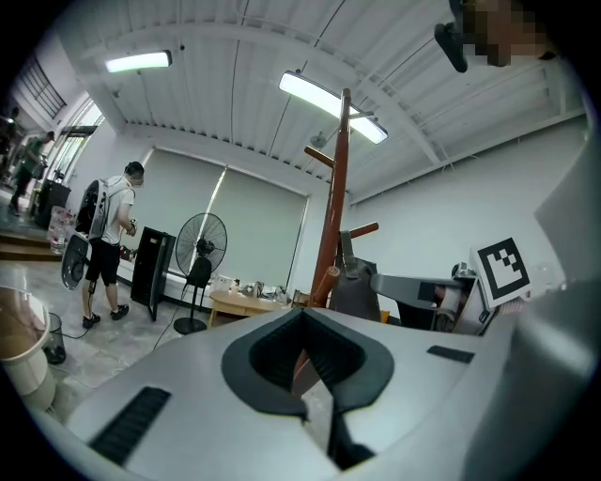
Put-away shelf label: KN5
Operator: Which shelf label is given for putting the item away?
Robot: The shelf label is KN5.
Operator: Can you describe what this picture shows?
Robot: A fisheye view over a gripper shows a bright indoor room with a wooden rack with pegs, a large standing fan, a cluttered table and a person wearing a backpack on the left.
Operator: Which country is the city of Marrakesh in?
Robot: Marrakesh is in Morocco.
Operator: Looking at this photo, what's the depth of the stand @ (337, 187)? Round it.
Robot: 28 centimetres
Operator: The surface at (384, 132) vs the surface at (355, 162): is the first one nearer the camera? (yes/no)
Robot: yes
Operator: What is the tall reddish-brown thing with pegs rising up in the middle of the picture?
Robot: It looks like a wooden coat rack.
